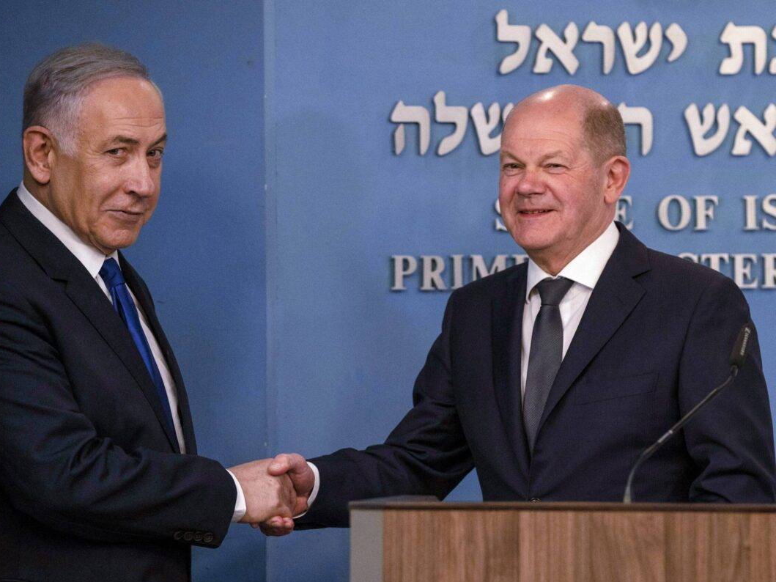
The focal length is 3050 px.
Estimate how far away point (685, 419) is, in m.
3.58
